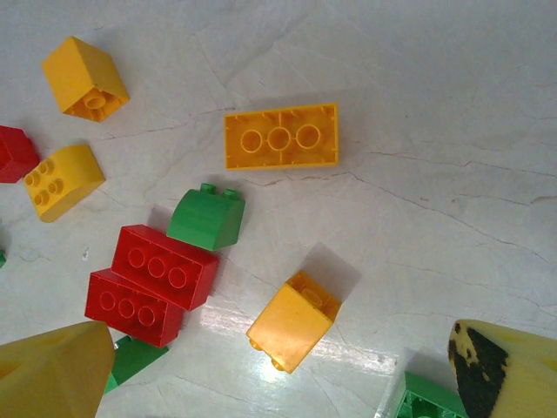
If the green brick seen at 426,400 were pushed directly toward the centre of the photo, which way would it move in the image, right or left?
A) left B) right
A) left
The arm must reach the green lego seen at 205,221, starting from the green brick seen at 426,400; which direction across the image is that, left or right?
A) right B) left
B) left
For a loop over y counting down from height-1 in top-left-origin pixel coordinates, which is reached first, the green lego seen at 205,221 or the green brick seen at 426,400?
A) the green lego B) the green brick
B) the green brick
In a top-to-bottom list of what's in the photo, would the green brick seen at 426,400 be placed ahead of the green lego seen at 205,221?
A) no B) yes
A) no
